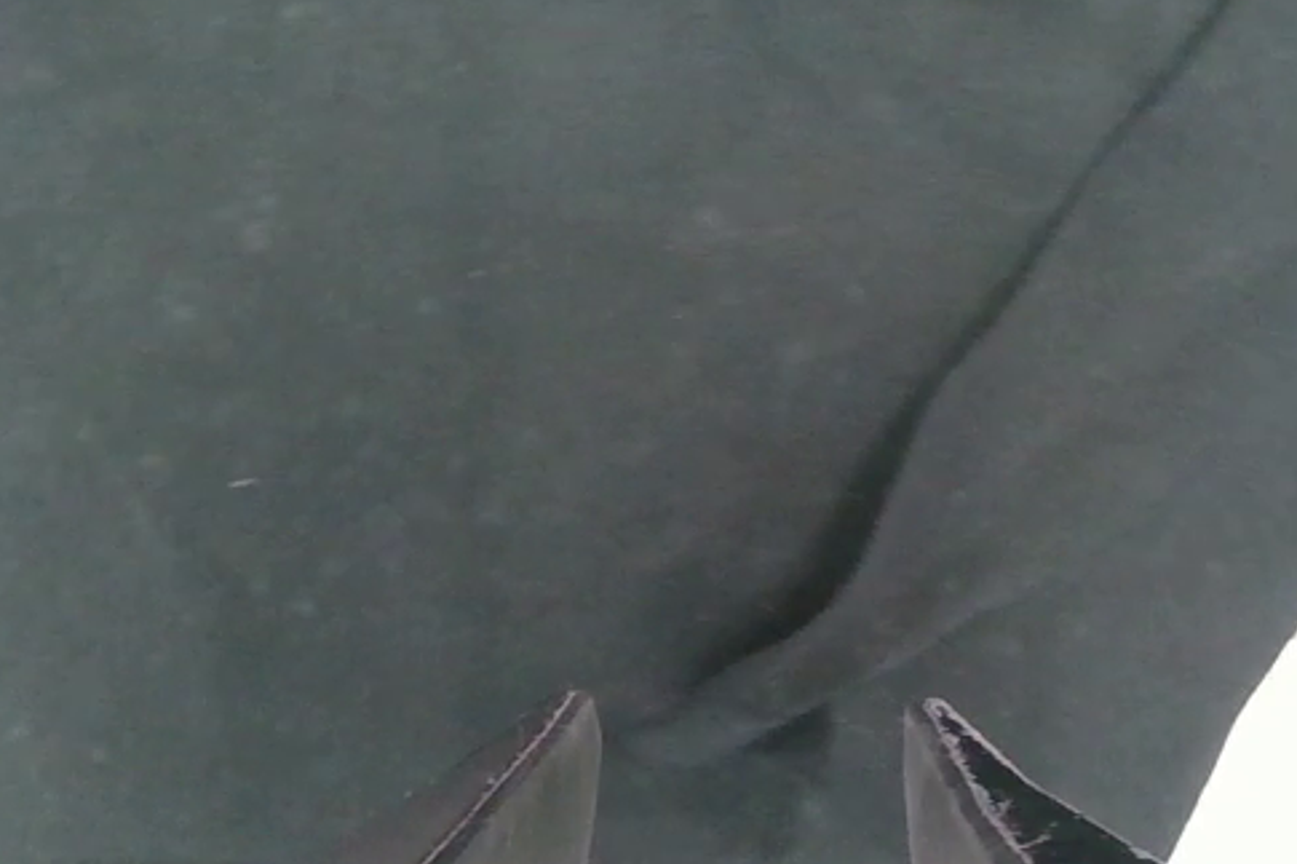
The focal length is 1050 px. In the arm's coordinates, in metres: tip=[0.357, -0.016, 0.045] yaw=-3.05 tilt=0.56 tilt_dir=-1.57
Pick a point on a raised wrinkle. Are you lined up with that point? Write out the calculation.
Raised wrinkle: pixel (816, 616)
Going straight down, the gripper lands at: (744, 627)
Gap right in the image ≈ 0.012 m
Gap up in the image ≈ 0.002 m
Image right, in the arm's axes = (cos(yaw), sin(yaw)) = (cos(-3.05), sin(-3.05)) = (-0.996, -0.091)
Image up, in the arm's axes = (-sin(yaw), cos(yaw)) = (0.091, -0.996)
Move = gap right × image right + gap up × image up = 0.012 × (-0.996, -0.091) + 0.002 × (0.091, -0.996) = (-0.012, -0.003) m
Target = tip + move = (0.357, -0.016) + (-0.012, -0.003) = (0.345, -0.019) m
Length of the move = √((-0.012)² + (-0.003)²) = 0.012 m
Lined up (within 0.02 m)? 0.012 < 0.02, so yes
